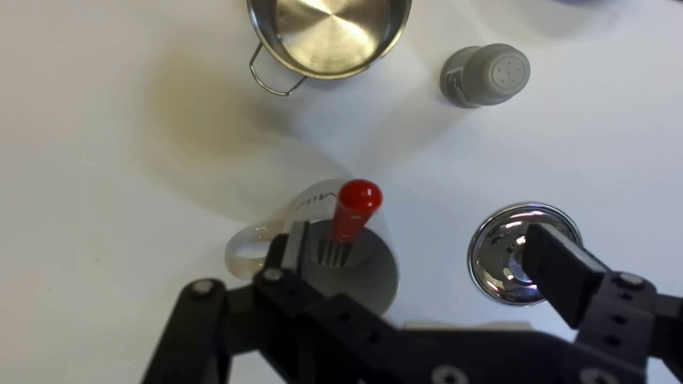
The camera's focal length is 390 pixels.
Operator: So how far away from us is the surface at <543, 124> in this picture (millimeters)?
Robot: 315 millimetres
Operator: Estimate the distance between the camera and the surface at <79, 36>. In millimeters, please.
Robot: 308 millimetres
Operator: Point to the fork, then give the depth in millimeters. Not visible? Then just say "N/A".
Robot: <354, 211>, 153 millimetres
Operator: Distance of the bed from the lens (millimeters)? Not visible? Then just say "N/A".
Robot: N/A
